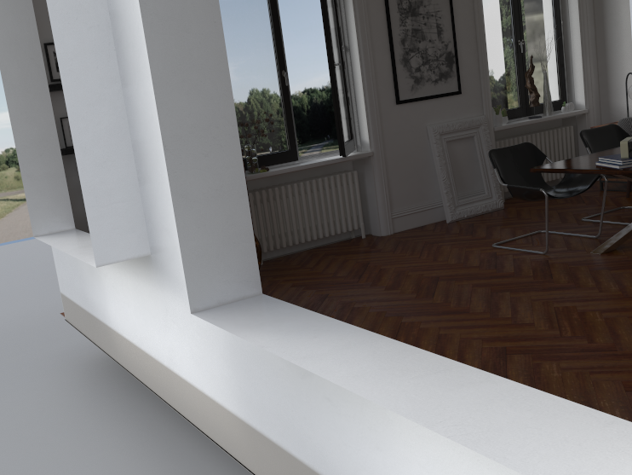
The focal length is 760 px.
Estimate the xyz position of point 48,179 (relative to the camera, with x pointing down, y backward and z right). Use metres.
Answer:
(-0.41, -5.21, -1.88)

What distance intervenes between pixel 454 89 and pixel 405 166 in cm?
105

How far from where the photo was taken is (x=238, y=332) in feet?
8.00

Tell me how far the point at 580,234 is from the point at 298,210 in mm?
2641

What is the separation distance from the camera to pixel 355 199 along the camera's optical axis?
8041 mm

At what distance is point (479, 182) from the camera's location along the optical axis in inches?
342

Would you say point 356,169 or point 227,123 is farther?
point 356,169

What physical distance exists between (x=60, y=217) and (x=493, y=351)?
3.06 metres

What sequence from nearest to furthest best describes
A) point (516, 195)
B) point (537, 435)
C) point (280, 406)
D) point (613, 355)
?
1. point (537, 435)
2. point (280, 406)
3. point (613, 355)
4. point (516, 195)

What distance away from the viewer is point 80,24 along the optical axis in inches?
144

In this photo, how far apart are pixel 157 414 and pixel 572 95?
6.90 metres

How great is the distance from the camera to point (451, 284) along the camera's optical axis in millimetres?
5899

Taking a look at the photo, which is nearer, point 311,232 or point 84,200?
point 84,200

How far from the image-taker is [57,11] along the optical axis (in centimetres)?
359

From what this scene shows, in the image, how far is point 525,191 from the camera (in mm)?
6408

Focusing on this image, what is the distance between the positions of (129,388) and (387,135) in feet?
12.6

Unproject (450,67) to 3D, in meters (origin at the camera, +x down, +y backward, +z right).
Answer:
(-1.84, -8.29, 1.45)

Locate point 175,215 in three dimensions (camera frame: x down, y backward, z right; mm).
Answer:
(-79, -2662, -499)

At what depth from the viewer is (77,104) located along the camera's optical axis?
368cm

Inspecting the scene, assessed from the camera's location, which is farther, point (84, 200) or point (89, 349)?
point (89, 349)

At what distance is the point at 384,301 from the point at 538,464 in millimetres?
4253

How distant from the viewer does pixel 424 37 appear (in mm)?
8071

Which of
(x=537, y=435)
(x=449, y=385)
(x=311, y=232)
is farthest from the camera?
(x=311, y=232)
